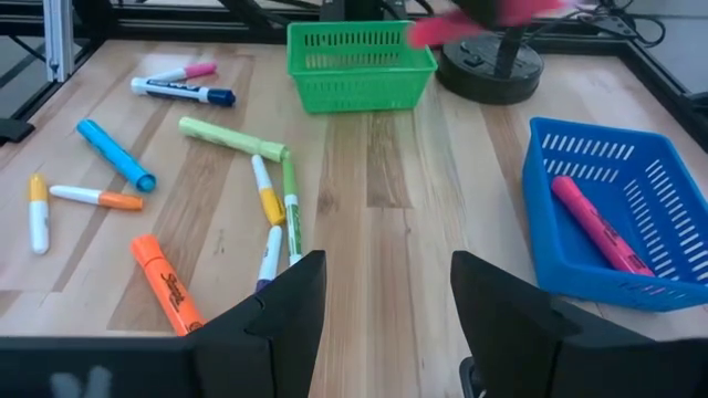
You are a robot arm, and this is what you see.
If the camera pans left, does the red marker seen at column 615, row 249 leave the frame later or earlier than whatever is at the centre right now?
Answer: Earlier.
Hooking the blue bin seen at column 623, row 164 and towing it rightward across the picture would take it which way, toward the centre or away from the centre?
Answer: Away from the centre.
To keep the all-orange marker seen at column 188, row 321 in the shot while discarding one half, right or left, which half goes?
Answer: Right.
